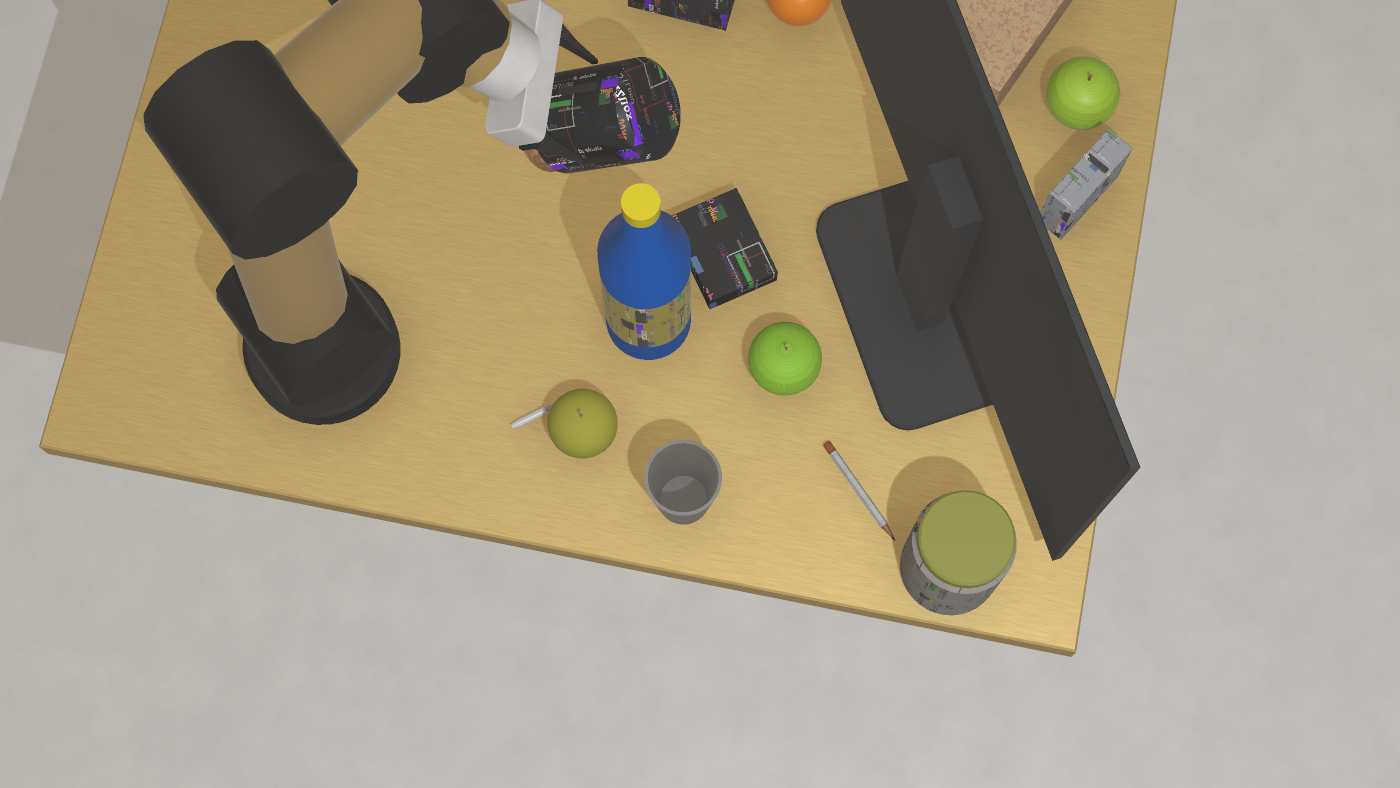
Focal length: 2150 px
Between the bottle located at [645, 276] and the surface at [261, 125], which is further from where the shot was taken? Reply in plain English. Answer: Probably the bottle located at [645, 276].
Of the two, the cup located at [683, 480] and the surface at [1334, 448], which one is farther back? Reply in plain English. Answer: The surface at [1334, 448].
What's the distance to the surface at [935, 777] from the camera position? Reply in plain English. Answer: 252 cm from the camera.
What's the 3D distance the bottle located at [645, 276] to the cup located at [683, 480]? Reply in plain English. Answer: Straight line: 24 cm.
Depth reading at the box located at [1085, 183]? Reply in plain English. Answer: About 188 cm.
Estimate the distance between the camera and the jar located at [958, 552]. Reply in plain English. Answer: The camera is 173 cm from the jar located at [958, 552].
